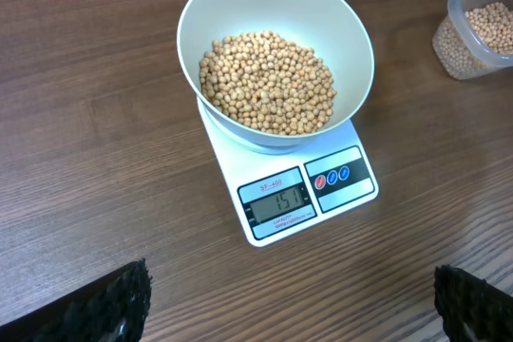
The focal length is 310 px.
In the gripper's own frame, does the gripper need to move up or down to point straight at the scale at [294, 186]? For pointing at the scale at [294, 186], the required vertical shift in the tool frame is down.
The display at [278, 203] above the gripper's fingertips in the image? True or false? True.
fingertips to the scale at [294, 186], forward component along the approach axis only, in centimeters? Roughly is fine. About 21 centimeters.
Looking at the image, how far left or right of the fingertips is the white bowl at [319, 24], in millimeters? Roughly 20 millimeters right.
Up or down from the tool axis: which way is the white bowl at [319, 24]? You'd move up.
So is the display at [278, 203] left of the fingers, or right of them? Left, I think.
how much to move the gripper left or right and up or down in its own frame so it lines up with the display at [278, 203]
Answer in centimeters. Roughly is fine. Move the gripper 2 centimeters left and 9 centimeters down.
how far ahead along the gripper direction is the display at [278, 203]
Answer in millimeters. 194 millimeters or so.
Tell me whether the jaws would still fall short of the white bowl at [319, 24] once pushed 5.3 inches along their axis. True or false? true
